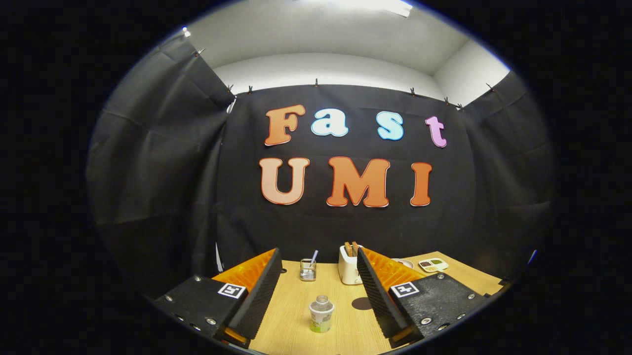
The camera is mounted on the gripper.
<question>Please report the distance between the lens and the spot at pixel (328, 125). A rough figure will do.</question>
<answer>Approximately 37 inches.</answer>
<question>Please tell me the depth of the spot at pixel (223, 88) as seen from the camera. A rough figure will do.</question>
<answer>Approximately 34 inches.</answer>
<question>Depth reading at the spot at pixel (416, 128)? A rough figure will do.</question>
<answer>Approximately 37 inches.</answer>
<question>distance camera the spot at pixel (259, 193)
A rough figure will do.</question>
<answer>Approximately 35 inches.</answer>
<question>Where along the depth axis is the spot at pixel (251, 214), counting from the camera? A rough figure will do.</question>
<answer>Approximately 35 inches.</answer>
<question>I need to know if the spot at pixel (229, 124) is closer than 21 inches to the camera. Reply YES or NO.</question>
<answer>NO.</answer>
